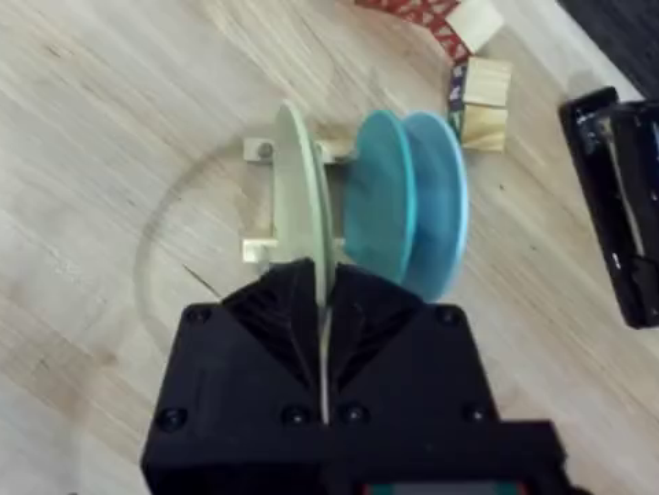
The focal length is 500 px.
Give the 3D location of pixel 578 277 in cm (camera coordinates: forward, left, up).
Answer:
(39.4, -19.3, -2.3)

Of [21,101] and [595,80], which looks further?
[595,80]

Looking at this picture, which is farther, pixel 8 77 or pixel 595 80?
pixel 595 80

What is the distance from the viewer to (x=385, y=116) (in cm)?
27.6

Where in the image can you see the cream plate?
(302, 179)

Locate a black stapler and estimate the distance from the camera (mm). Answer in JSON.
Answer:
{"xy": [636, 206], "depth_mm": 349}

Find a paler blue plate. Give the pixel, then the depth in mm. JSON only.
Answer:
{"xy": [440, 186], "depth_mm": 264}

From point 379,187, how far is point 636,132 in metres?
0.174

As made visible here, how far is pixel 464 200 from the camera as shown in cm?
24.8

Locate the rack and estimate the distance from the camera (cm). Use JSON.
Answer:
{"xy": [262, 193], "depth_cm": 34.8}

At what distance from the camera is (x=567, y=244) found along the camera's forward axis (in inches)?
15.28

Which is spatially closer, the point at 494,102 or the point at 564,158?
the point at 494,102

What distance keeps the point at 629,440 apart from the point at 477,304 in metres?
0.183

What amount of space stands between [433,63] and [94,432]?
0.355 m

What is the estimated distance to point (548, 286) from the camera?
1.283 feet

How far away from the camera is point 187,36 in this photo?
1.067 ft

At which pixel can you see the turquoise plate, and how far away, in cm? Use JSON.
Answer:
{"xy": [380, 200], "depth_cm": 28.3}

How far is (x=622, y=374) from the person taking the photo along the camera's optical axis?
412 mm

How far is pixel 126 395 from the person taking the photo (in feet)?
1.165

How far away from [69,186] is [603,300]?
1.320 ft

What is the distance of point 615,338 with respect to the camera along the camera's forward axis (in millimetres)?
406

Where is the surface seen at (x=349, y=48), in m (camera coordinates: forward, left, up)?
(0.342, -0.014, 0.136)
